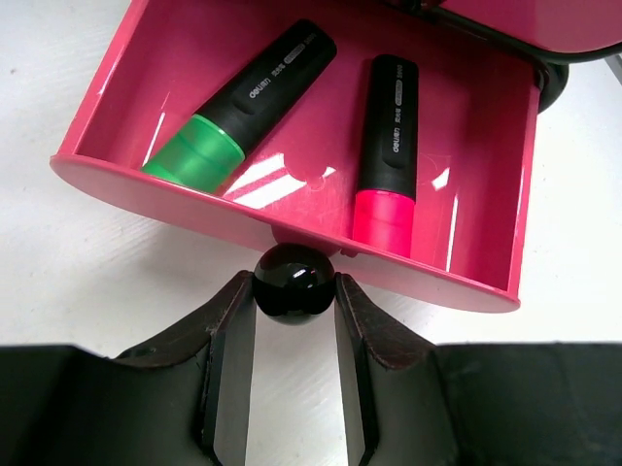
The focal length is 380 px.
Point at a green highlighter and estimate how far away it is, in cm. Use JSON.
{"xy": [243, 112], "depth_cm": 14.2}
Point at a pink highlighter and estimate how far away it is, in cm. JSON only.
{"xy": [387, 174], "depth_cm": 15.3}
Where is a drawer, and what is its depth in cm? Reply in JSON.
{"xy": [176, 50], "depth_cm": 15.3}
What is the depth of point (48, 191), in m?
0.207
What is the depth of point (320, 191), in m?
0.161
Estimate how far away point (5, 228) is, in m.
0.199
